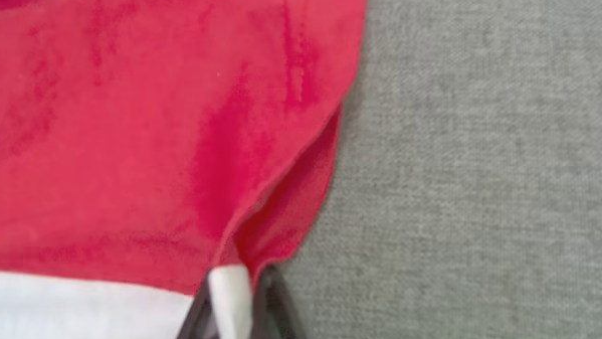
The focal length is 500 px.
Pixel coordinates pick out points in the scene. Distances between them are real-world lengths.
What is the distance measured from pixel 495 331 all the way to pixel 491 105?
0.160 ft

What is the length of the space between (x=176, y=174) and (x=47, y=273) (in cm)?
3.5

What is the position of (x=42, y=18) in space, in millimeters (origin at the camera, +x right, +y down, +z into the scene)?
(-65, -38, 123)

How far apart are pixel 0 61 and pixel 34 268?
0.055 meters

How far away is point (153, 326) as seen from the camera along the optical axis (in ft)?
0.310

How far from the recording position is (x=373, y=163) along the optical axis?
0.363ft

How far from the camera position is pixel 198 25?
12.4cm

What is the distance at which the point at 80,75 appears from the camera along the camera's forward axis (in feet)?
0.394

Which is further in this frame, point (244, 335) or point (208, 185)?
point (208, 185)

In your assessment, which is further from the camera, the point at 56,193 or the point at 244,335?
the point at 56,193

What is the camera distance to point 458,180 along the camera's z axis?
10.7 centimetres

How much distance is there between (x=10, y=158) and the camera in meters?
0.112

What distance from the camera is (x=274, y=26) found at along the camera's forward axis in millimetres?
123

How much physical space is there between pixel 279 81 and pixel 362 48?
0.077 feet

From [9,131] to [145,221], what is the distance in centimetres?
4.5

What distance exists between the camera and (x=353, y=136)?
114mm

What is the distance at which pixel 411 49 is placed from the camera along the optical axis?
4.87 inches

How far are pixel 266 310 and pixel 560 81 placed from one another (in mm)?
81

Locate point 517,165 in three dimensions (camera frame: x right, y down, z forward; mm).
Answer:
(44, 0, 107)

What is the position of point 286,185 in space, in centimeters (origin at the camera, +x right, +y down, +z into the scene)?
(-0.3, 0.4, 10.5)
